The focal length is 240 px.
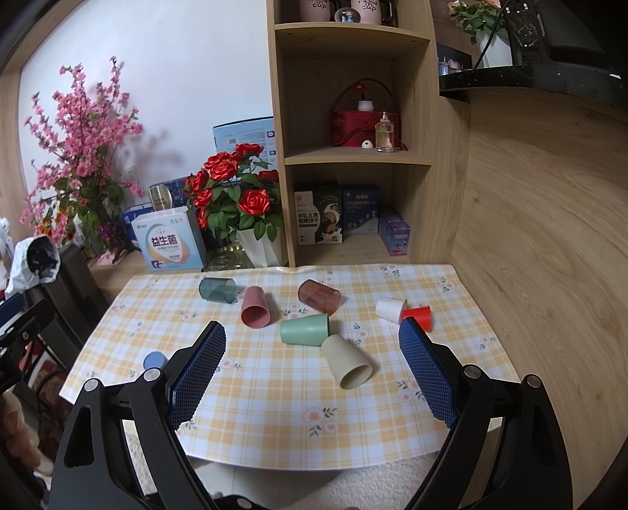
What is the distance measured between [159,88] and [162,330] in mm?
954

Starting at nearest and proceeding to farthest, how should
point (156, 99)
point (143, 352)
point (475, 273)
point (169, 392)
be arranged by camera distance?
point (169, 392) < point (143, 352) < point (475, 273) < point (156, 99)

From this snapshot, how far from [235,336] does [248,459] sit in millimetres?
293

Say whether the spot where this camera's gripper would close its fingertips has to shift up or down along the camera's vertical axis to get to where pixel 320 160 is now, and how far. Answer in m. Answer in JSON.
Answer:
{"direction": "up", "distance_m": 0.284}

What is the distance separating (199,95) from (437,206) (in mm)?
956

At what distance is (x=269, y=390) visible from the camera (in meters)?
0.415

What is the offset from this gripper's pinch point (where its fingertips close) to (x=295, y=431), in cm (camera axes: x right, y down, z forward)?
(-2.5, 25.6, 21.2)

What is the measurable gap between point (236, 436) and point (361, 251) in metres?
0.709

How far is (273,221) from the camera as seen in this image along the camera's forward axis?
0.613 metres

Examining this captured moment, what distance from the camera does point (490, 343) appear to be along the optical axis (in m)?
0.439

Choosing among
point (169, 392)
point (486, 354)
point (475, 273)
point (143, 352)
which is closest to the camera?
point (169, 392)

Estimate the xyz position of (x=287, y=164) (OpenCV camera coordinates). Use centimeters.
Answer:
(-5.9, -25.5, 60.7)

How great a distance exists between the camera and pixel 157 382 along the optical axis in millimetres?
65

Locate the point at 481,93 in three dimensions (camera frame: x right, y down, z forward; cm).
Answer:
(43.8, -42.7, 38.7)

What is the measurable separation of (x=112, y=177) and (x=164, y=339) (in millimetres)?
961

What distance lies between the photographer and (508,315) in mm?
416

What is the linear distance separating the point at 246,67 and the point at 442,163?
769mm

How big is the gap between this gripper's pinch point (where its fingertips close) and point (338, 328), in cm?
43.5

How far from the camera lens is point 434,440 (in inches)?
11.39

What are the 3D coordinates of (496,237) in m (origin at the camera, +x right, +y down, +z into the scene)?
(0.459, -0.056, 0.463)

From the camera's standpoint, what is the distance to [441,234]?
0.669 m

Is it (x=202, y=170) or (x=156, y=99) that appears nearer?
(x=202, y=170)

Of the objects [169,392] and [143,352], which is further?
[143,352]

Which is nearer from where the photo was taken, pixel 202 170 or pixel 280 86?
pixel 280 86

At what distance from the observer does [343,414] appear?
0.365 m

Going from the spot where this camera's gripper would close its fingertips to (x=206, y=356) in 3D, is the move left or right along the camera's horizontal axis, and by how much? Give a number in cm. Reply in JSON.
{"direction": "left", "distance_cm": 4.4}

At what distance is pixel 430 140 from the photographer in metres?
0.535
